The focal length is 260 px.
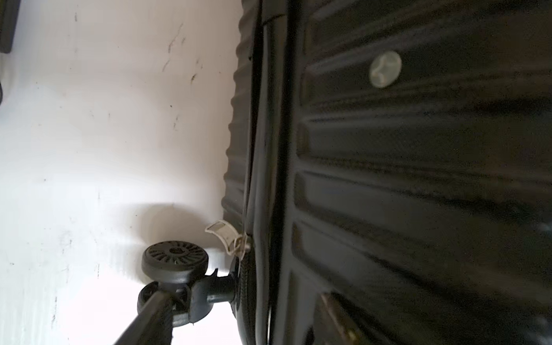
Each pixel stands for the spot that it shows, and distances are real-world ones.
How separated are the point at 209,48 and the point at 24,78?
141mm

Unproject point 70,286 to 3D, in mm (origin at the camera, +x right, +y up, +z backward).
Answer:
(-162, -84, -193)

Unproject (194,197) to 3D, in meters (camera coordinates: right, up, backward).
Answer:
(-0.074, -0.021, -0.232)

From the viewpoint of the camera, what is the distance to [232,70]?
23.7 cm

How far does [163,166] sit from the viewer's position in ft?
0.711

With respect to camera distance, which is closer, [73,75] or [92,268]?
[73,75]

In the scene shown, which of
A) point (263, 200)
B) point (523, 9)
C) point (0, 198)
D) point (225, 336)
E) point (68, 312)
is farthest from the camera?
point (225, 336)

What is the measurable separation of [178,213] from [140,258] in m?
0.046

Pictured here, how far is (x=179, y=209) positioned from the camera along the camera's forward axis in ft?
0.744

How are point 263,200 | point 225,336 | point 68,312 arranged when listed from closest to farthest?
1. point 263,200
2. point 68,312
3. point 225,336

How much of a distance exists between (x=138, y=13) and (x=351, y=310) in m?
0.236

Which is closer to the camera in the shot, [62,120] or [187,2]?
[62,120]

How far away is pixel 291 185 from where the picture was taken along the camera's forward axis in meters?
0.123

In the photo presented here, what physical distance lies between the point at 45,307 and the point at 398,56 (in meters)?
0.270

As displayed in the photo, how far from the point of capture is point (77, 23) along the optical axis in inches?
6.96

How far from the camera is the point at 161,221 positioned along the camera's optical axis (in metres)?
0.221

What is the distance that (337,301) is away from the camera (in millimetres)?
96

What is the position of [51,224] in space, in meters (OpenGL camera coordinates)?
(-0.171, -0.037, -0.183)

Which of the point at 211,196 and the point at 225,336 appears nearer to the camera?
the point at 211,196

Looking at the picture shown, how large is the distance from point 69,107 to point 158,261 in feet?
0.417

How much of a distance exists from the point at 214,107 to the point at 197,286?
138 mm

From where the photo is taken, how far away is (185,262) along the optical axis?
186mm

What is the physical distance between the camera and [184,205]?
0.229m
